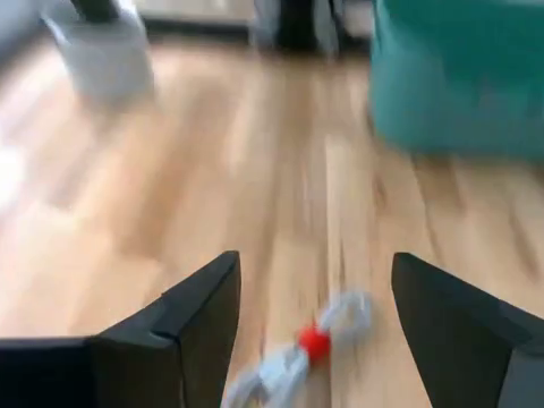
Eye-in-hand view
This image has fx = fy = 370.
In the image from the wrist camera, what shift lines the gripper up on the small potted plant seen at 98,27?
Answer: Jog 224 millimeters left and 104 millimeters up.
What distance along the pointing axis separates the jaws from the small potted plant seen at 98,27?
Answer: I'd say 343 millimeters.
